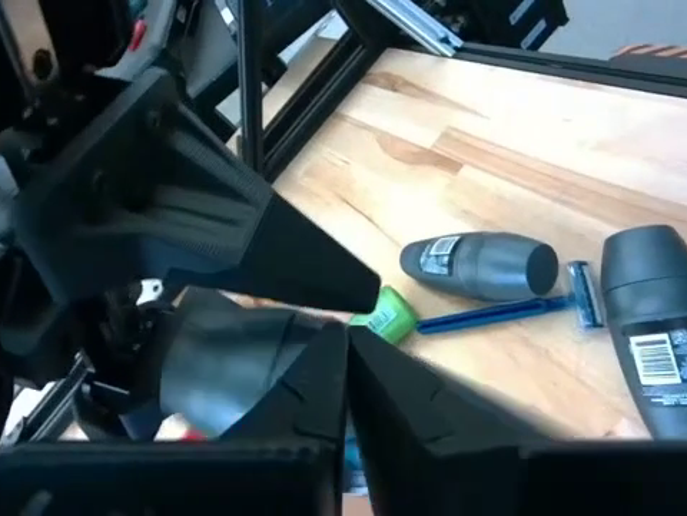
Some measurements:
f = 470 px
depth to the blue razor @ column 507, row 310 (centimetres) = 30.4
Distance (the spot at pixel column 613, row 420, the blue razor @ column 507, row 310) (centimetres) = 8.2
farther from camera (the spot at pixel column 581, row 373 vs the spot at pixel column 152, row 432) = spot at pixel column 581, row 373
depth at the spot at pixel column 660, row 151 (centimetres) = 30.6
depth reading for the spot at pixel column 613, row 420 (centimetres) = 24.9
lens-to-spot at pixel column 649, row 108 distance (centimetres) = 32.5
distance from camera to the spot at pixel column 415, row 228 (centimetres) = 39.2
